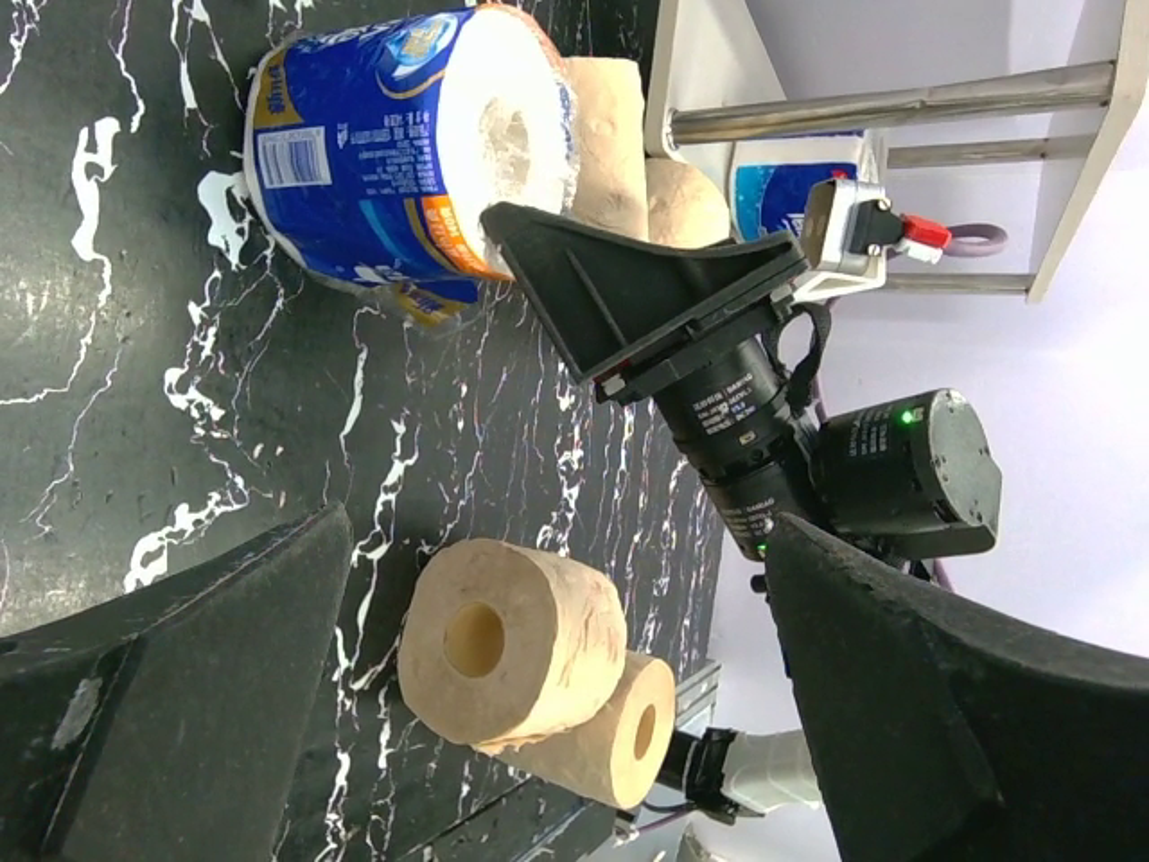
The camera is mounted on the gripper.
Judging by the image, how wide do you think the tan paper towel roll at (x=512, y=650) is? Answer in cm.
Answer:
13.7 cm
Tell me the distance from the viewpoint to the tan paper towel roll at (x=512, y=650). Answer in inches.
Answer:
15.3 in
